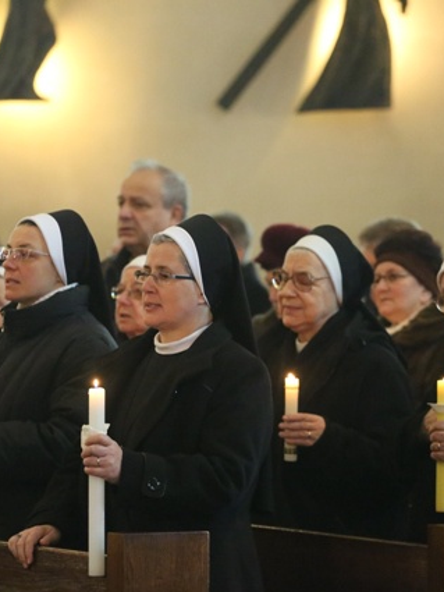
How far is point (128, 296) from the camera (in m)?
12.605
